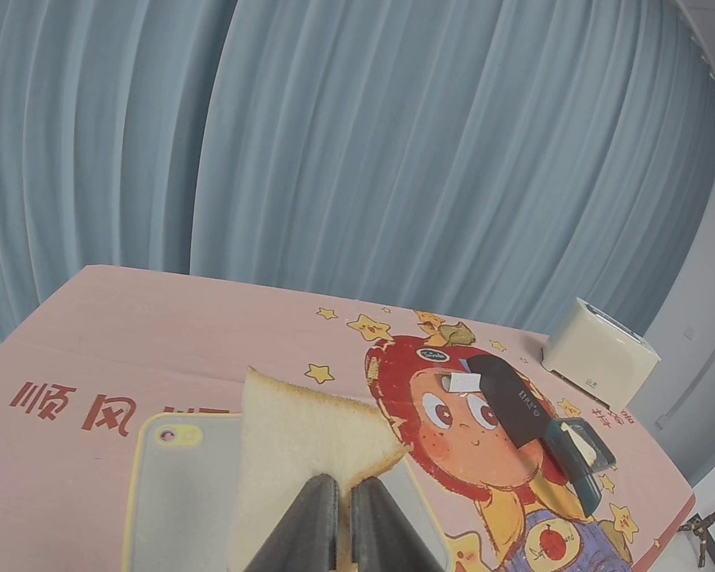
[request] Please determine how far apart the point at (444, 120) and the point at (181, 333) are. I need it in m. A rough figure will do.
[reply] 1.01 m
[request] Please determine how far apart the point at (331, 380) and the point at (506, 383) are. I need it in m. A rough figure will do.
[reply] 0.25 m
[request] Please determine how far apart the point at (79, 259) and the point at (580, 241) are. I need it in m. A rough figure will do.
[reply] 2.21 m
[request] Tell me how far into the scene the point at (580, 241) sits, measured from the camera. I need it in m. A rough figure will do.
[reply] 1.31 m
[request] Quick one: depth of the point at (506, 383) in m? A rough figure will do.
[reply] 0.38 m
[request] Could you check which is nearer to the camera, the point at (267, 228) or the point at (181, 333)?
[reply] the point at (181, 333)
